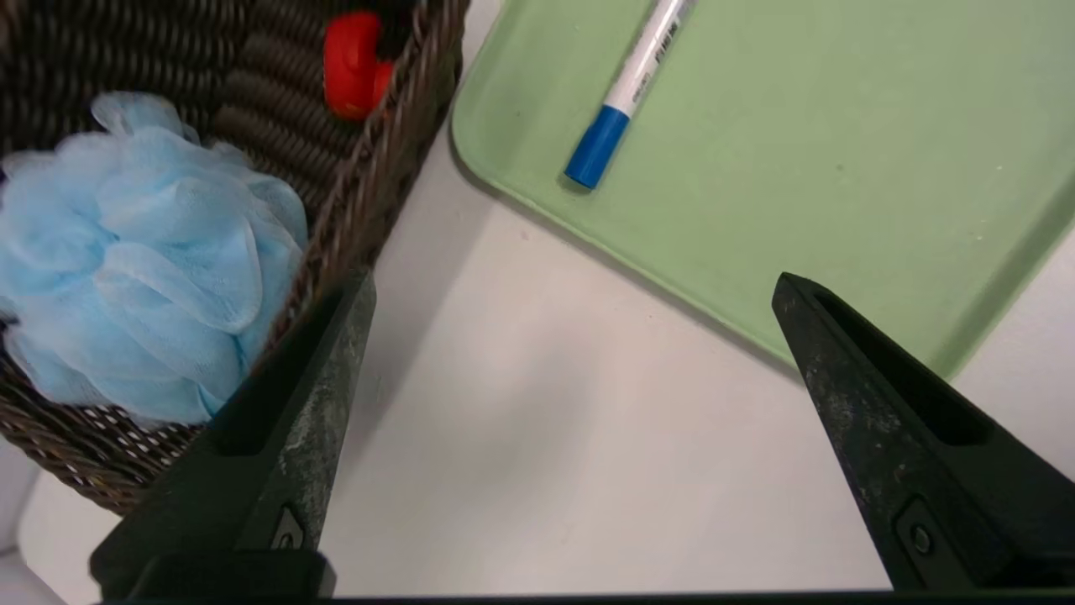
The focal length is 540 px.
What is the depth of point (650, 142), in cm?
26.6
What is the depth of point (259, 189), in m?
0.256
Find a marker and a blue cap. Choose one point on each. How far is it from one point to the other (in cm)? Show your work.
Marker: pixel (655, 49), depth: about 25.0 cm
Blue cap: pixel (602, 135), depth: about 25.7 cm
Offset in the image plane: about 4.5 cm
Depth offset = 25.7 - 25.0 = 0.7 cm
Straight-line distance = sqrt(offset in the image plane^2 + depth offset^2) = sqrt(4.5^2 + 0.7^2) = 4.6 cm
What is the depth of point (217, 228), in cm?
22.7
